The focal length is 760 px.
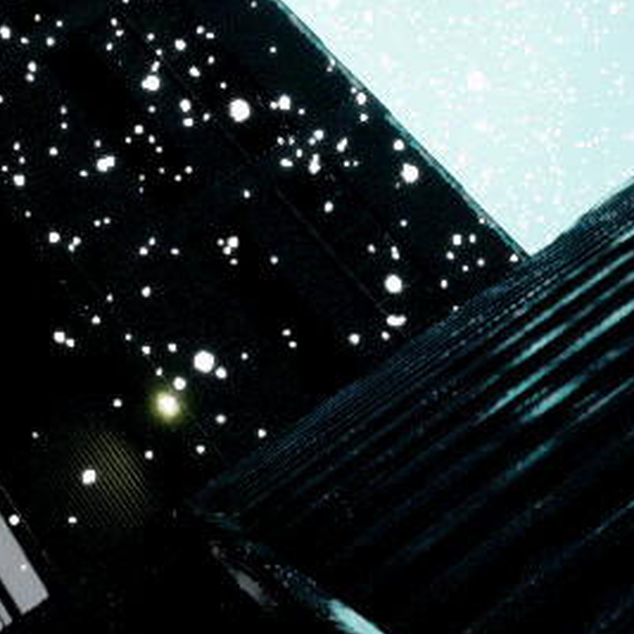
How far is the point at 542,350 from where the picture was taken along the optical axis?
231cm

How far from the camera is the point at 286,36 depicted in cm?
2533

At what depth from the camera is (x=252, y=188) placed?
74.0 ft

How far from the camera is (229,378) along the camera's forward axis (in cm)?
2011

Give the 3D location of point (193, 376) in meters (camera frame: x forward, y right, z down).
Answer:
(20.07, -3.34, 1.64)

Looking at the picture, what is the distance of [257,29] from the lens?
2538 centimetres

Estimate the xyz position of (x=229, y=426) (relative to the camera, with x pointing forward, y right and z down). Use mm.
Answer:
(19520, -2328, 2898)

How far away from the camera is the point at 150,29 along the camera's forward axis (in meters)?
25.3

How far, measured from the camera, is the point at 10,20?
984 inches

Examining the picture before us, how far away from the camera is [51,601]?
10.5 ft

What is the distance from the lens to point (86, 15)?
983 inches
